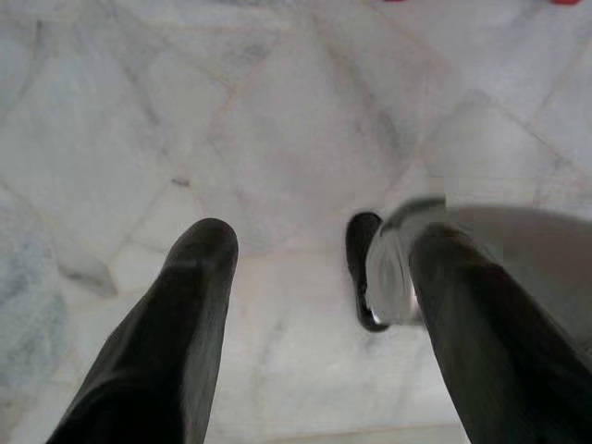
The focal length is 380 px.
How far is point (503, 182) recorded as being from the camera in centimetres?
61.9

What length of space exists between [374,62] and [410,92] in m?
0.08

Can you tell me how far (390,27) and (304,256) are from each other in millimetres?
411

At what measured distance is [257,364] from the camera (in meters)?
0.65

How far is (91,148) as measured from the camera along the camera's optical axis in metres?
0.67

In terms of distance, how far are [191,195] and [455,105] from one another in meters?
0.47

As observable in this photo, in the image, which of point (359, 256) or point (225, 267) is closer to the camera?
point (225, 267)

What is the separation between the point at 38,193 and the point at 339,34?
1.980 feet

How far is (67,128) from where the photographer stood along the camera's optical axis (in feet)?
2.19

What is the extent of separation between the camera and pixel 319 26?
2.067 ft

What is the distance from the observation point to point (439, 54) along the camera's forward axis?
62.0 cm

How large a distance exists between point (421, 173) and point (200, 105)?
15.58 inches

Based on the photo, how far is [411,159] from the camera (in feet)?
2.06

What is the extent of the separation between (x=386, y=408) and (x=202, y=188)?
495 millimetres

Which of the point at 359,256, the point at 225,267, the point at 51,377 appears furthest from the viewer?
the point at 51,377

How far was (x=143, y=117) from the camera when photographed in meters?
0.66

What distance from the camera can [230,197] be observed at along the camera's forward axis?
2.143 feet

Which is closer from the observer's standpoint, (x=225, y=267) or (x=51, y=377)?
(x=225, y=267)

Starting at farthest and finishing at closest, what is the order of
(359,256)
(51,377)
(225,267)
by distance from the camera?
1. (51,377)
2. (359,256)
3. (225,267)

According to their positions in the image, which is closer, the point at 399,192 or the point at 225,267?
the point at 225,267

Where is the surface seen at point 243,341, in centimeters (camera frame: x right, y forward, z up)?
(-9.4, 65.3, -20.9)

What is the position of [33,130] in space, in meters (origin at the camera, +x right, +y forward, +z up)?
(-0.473, 0.669, 0.163)

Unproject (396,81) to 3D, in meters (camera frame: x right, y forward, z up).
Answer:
(0.165, 0.626, 0.234)
